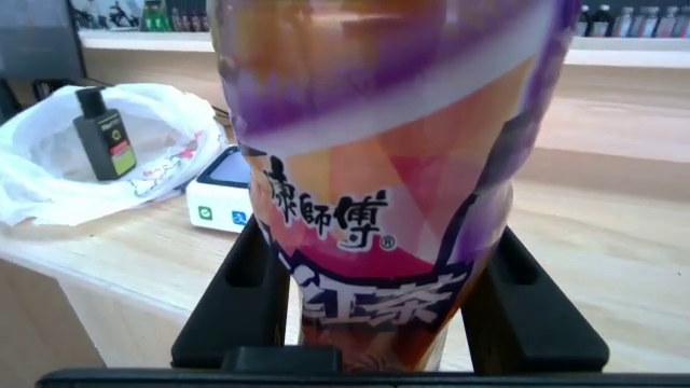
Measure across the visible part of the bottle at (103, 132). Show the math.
Real size ~ 6.6 cm
Edges: (81, 142), (123, 124)
Size in the image = sqrt((123 - 81)**2 + (142 - 124)**2) = 46 px
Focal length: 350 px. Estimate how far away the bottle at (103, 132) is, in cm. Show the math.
Depth = focal length * real size / size in the image = 350 * 6.6 / 46 = 50.2 cm
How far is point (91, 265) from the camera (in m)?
0.388
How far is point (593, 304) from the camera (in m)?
0.314
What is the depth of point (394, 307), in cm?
7.9
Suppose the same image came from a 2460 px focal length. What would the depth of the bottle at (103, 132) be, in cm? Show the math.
Depth = focal length * real size / size in the image = 2460 * 6.6 / 46 = 353.0 cm
